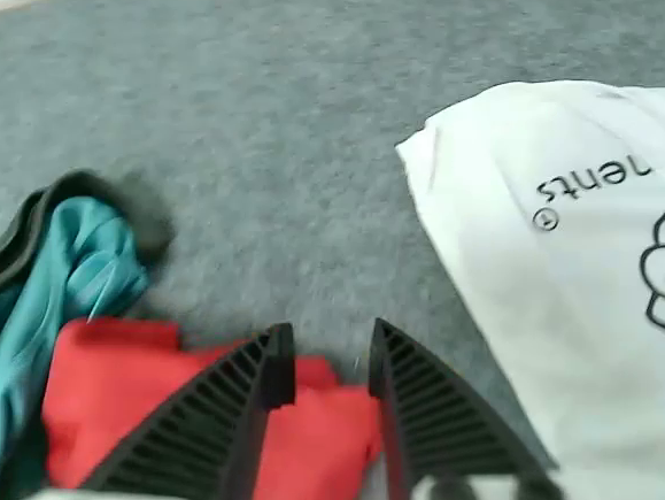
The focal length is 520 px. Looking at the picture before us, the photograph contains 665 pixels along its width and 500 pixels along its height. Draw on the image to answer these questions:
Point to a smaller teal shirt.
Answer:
(74, 272)

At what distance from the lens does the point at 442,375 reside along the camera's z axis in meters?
0.108

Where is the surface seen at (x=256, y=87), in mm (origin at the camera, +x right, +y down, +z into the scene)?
(-41, -88, 282)

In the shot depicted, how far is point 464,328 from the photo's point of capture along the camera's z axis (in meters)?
0.250

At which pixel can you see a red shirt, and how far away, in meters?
(108, 400), 0.220 meters

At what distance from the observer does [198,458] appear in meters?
0.086

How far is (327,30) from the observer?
0.283m

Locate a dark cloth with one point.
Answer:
[26, 238]

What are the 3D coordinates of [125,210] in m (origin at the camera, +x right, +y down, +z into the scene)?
(-0.112, -0.021, 0.280)

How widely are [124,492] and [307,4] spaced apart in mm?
276

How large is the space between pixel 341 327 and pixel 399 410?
159mm

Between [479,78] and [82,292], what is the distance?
0.227 meters

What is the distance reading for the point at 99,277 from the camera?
26.1 cm

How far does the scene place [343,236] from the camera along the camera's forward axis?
0.866 feet

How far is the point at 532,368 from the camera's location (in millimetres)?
236

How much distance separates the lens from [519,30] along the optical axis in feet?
0.874

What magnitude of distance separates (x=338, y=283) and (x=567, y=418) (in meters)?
0.116
